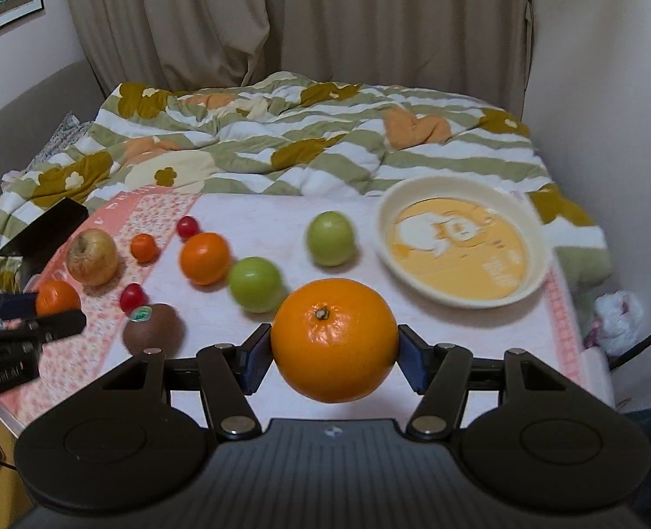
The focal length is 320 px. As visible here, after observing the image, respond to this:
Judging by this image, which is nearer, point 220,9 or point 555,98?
point 555,98

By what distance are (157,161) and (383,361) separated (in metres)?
0.91

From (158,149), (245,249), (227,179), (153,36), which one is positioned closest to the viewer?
(245,249)

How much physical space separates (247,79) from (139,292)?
50.63 inches

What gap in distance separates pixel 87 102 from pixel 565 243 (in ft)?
6.49

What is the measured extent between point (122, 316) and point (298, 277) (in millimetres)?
205

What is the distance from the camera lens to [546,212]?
1.617ft

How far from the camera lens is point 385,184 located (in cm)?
74.4

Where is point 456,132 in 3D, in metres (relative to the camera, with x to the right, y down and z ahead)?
(0.393, -0.394, 0.868)

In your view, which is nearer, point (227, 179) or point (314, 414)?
point (314, 414)

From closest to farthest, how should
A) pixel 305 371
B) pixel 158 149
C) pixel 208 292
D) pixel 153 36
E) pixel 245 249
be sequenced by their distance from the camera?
pixel 305 371, pixel 208 292, pixel 245 249, pixel 158 149, pixel 153 36

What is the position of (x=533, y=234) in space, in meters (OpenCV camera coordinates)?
(0.237, -0.032, 0.318)

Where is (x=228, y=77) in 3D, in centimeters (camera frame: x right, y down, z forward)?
(-45.2, -85.5, 127.8)

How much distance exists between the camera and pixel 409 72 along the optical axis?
122.3 centimetres

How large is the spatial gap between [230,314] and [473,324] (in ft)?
0.76

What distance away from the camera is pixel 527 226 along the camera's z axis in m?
0.33

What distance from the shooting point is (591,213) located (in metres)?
0.71

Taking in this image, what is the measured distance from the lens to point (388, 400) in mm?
243

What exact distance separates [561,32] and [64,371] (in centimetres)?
145.5

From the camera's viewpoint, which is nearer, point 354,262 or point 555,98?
point 354,262

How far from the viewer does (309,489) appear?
0.138ft

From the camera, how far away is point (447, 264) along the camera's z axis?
1.064 feet

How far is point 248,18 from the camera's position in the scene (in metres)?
1.01
